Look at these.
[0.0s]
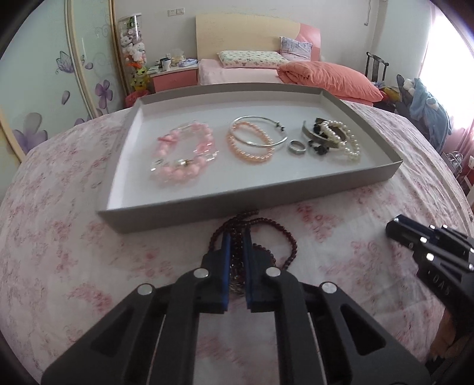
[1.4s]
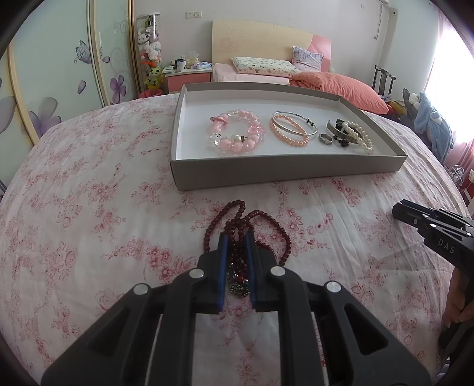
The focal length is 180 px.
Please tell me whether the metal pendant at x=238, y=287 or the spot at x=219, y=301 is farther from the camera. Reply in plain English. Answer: It would be the metal pendant at x=238, y=287.
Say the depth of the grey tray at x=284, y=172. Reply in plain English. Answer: About 15.8 centimetres from the camera.
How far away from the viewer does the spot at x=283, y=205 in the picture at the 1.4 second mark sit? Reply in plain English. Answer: Its depth is about 15.3 centimetres.
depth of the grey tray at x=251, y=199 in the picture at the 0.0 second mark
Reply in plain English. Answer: Around 12.8 centimetres.
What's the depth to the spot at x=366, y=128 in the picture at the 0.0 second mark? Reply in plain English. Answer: Roughly 20.6 centimetres.
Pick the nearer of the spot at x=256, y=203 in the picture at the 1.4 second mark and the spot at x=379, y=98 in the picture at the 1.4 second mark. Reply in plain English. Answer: The spot at x=256, y=203 in the picture at the 1.4 second mark sits closer.
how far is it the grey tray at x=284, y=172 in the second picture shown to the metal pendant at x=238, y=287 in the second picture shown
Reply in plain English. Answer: 10.3 centimetres
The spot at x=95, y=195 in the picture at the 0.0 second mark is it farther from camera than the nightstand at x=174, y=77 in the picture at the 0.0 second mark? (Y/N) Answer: N
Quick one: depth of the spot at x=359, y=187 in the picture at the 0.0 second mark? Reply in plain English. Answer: The depth is 16.8 centimetres.
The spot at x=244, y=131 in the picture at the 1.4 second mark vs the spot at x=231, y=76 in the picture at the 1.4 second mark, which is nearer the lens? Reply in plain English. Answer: Going with the spot at x=244, y=131 in the picture at the 1.4 second mark.
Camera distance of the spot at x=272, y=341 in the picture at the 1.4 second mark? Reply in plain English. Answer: 8.5 centimetres.
